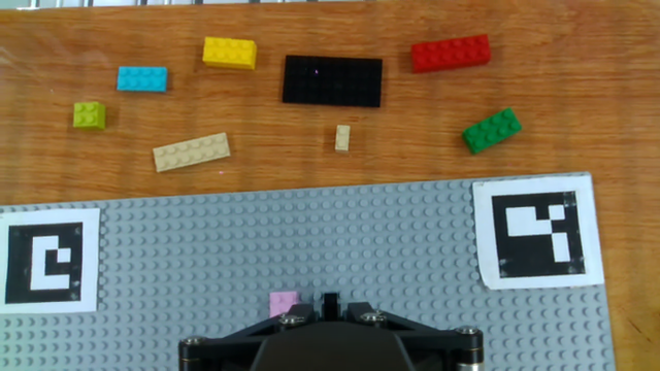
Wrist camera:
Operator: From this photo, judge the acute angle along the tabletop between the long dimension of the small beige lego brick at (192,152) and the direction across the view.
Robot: 12 deg
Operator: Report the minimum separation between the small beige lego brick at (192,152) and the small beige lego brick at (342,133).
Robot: 7 centimetres
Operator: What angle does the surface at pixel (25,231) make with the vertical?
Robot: 88 deg
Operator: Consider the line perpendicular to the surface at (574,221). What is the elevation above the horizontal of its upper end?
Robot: 90 deg
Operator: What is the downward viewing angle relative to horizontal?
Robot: 80 deg
